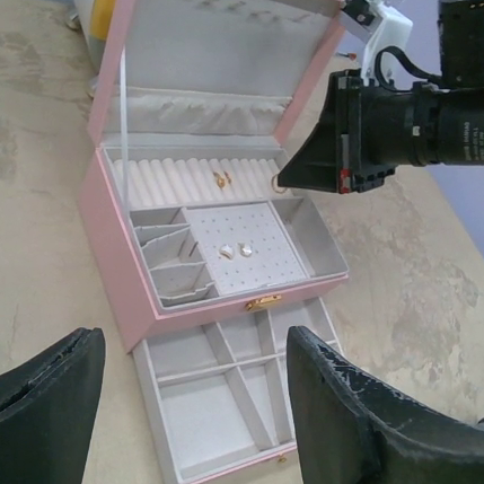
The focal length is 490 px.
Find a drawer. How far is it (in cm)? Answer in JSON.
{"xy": [210, 367], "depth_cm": 45.8}
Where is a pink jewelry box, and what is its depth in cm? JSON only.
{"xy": [220, 260], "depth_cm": 44.2}
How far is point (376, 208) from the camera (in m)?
0.739
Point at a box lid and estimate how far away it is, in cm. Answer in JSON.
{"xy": [230, 42], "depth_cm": 43.9}
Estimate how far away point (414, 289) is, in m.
0.681
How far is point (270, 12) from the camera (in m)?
0.432
